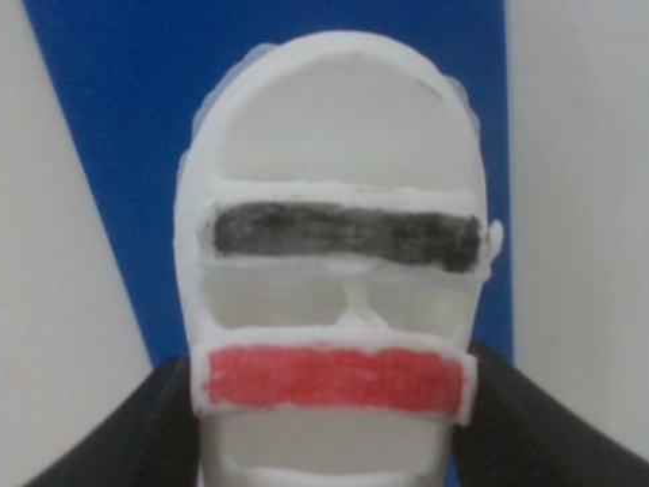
[request] Give me the range from the camera to the spot at pixel (337, 257).
[reply] 87 mm
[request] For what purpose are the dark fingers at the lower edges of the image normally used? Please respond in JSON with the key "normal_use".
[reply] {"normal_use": "gripping objects"}
[request] Need depth of point (513, 388) from the camera.
[reply] 98 mm
[request] State how much farther from the camera point (33, 310) is than point (218, 214).
[reply] 72 mm
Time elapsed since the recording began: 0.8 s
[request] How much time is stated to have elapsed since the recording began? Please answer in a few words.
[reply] 0.8 s
[request] For this image, is the camera closer to point (187, 417) or not, when compared with point (165, 34)?
[reply] yep
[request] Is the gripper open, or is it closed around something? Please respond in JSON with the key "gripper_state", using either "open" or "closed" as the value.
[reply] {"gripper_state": "closed"}
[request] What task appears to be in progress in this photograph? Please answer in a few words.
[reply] Holding a white, rounded object
